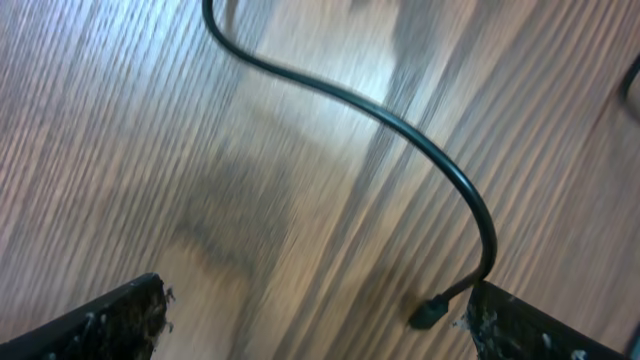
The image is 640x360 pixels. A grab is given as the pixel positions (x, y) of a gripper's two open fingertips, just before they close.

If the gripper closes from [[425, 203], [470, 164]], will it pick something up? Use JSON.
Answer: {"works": true}

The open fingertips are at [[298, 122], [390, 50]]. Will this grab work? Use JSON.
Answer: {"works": false, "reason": "misses"}

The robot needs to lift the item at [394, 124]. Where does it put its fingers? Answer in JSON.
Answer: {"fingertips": [[410, 192], [456, 144]]}

